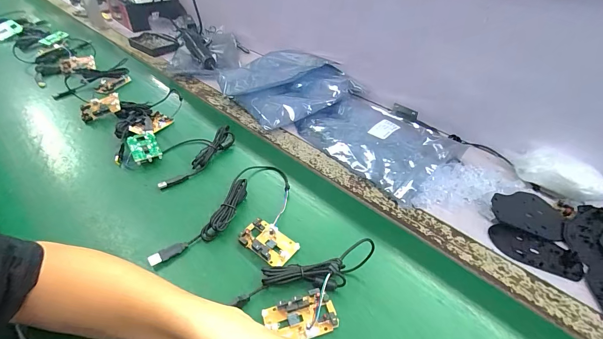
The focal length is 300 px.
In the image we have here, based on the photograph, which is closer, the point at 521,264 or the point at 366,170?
the point at 521,264

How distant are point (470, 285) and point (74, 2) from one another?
210.1 cm

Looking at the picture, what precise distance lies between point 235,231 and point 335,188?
176 millimetres

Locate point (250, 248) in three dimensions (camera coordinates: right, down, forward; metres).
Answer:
(-0.069, 0.107, 0.399)

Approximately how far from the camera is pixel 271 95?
0.654m

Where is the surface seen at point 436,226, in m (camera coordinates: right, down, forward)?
(0.199, 0.084, 0.432)

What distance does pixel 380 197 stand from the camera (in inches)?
18.74

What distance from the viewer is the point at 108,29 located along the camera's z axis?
3.787 ft

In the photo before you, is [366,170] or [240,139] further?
[240,139]

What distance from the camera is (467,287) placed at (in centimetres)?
36.4

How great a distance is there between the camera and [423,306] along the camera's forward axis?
13.72 inches

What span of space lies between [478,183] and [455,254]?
0.156 m

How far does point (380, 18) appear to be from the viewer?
762mm

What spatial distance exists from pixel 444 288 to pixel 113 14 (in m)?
1.540

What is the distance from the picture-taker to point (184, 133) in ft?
2.015

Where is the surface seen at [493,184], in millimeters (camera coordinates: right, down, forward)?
(316, 25, 481)

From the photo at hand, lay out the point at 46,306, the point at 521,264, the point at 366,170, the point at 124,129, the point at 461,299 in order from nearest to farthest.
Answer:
the point at 46,306 < the point at 461,299 < the point at 521,264 < the point at 366,170 < the point at 124,129

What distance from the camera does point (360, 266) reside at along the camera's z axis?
377 millimetres

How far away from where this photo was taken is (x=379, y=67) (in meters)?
0.913

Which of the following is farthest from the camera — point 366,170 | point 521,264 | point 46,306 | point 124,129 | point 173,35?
point 173,35

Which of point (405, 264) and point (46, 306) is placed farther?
point (405, 264)

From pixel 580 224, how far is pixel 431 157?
0.229 meters

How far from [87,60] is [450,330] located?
3.483 ft
